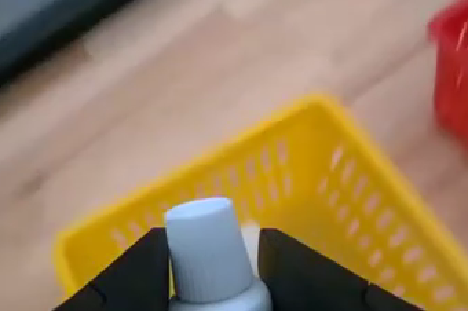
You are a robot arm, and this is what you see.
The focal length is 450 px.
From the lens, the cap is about 9cm away.
